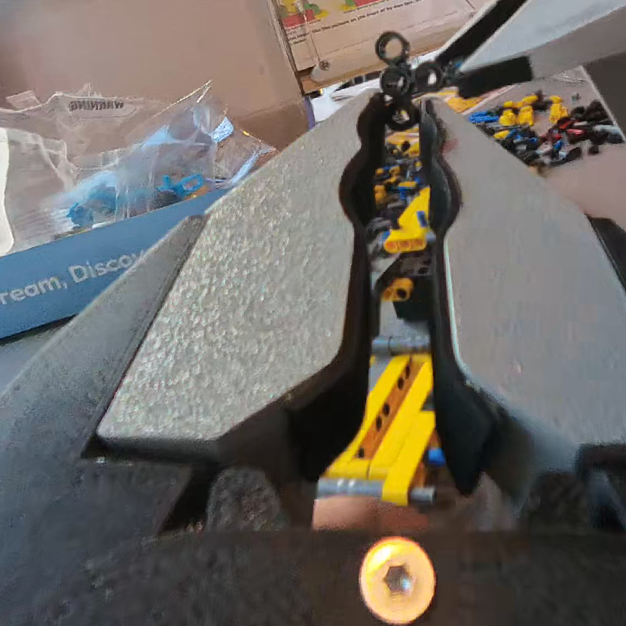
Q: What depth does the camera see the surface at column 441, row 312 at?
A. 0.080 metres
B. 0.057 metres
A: A. 0.080 metres
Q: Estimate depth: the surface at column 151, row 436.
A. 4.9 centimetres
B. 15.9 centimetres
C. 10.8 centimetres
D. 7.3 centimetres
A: D. 7.3 centimetres
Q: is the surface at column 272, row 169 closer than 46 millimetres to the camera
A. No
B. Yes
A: A. No
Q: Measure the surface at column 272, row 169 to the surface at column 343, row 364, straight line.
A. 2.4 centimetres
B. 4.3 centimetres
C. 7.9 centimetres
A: B. 4.3 centimetres
